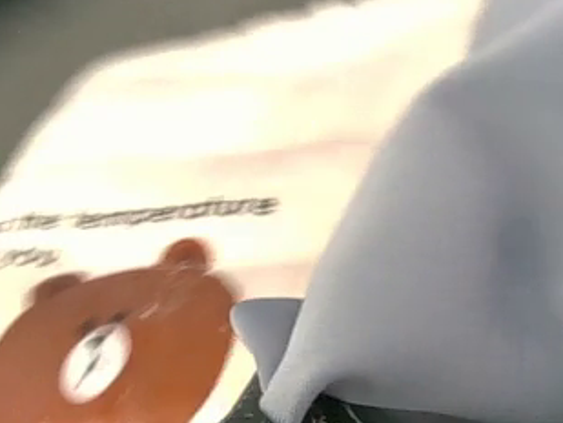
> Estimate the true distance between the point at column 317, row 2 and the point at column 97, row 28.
About 16.8 cm.
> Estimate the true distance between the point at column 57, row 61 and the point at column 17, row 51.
About 4.1 cm.
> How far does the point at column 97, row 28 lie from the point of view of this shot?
It's 51.2 cm away.
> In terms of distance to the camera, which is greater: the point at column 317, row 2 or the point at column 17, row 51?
the point at column 17, row 51
